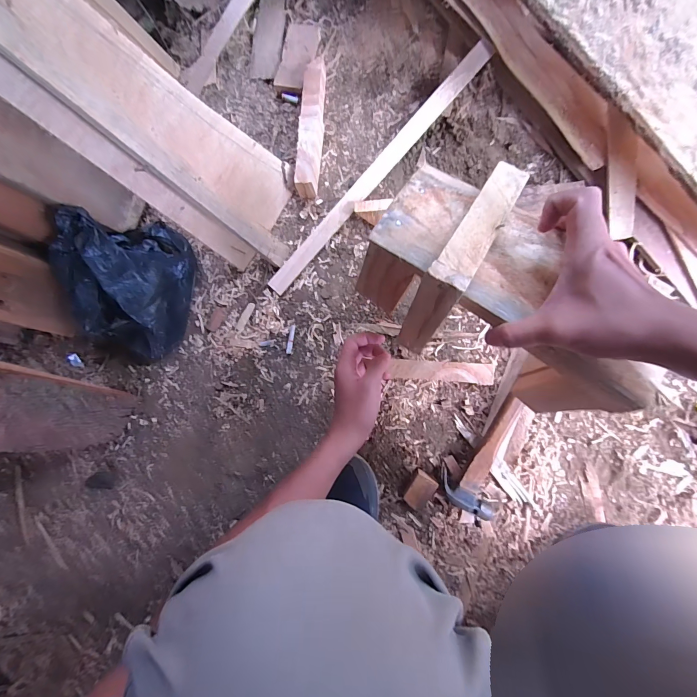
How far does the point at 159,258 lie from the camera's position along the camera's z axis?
0.524m

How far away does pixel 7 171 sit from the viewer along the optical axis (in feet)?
1.391

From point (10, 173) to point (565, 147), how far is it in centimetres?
75.0

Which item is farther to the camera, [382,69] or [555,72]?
[382,69]

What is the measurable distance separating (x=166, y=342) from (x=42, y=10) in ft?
1.307

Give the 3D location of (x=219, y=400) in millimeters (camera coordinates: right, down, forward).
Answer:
(-213, 86, 568)

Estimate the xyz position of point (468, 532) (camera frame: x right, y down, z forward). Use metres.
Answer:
(0.182, 0.279, 0.521)

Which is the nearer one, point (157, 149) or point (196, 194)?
point (157, 149)

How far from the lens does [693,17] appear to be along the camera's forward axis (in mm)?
384

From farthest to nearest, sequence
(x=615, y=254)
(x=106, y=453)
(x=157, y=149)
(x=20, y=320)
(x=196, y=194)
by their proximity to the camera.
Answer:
1. (x=106, y=453)
2. (x=20, y=320)
3. (x=196, y=194)
4. (x=157, y=149)
5. (x=615, y=254)

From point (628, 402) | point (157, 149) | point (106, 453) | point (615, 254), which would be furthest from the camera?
point (106, 453)

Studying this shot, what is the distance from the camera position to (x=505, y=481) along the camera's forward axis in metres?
0.515

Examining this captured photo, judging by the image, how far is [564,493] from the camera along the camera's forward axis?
514 mm

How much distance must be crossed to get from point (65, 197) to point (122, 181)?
0.497ft

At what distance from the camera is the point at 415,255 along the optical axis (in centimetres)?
30.6

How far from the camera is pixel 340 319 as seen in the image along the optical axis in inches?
21.77

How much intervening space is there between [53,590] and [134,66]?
0.847 meters

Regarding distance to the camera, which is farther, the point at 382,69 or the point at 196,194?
the point at 382,69

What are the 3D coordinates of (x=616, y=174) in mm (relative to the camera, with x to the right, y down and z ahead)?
(382, -248, 489)

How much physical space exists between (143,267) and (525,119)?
2.053ft

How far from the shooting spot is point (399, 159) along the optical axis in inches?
21.15

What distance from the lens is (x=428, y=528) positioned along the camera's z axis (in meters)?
0.530

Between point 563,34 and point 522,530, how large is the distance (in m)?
0.654
